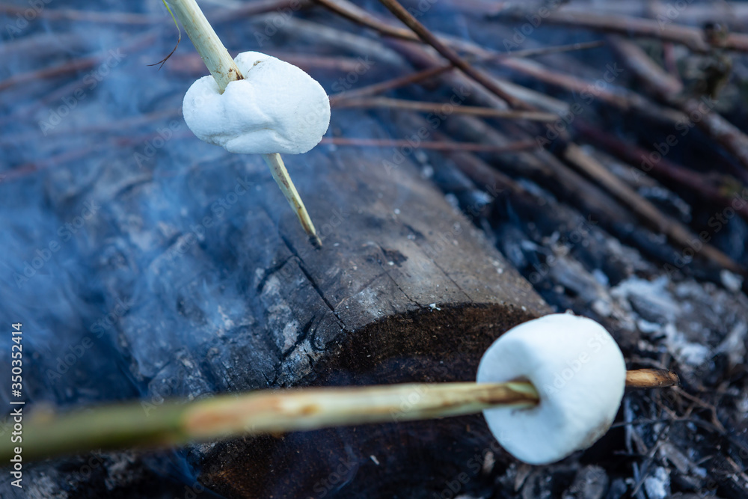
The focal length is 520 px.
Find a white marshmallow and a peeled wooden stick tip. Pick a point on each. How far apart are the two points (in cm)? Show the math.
White marshmallow: at (559, 385), depth ≈ 9.1 cm
Peeled wooden stick tip: at (651, 378), depth ≈ 11.0 cm
Gap across the image ≈ 2.6 cm
Depth gap = 11.0 - 9.1 = 1.9 cm
Straight-line distance = sqrt(gap across the image^2 + depth gap^2) = sqrt(2.6^2 + 1.9^2) = 3.2 cm
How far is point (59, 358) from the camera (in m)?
0.155
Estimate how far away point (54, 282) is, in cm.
16.3
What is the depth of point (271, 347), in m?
0.121
